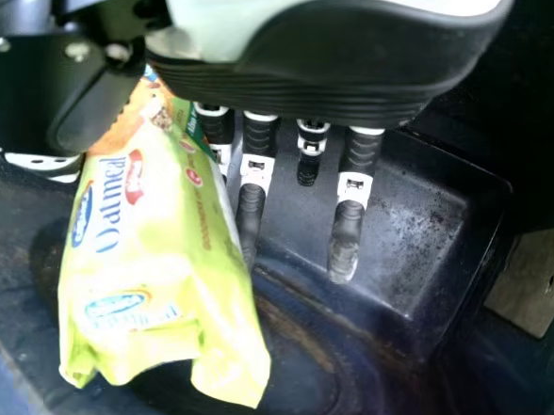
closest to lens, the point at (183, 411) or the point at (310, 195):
The point at (183, 411)
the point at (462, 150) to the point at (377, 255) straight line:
0.121 metres
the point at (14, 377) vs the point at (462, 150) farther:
The point at (462, 150)
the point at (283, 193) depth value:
0.352 metres
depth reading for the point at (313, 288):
0.315 metres
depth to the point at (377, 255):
0.308 metres
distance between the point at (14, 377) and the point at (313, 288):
0.267 metres
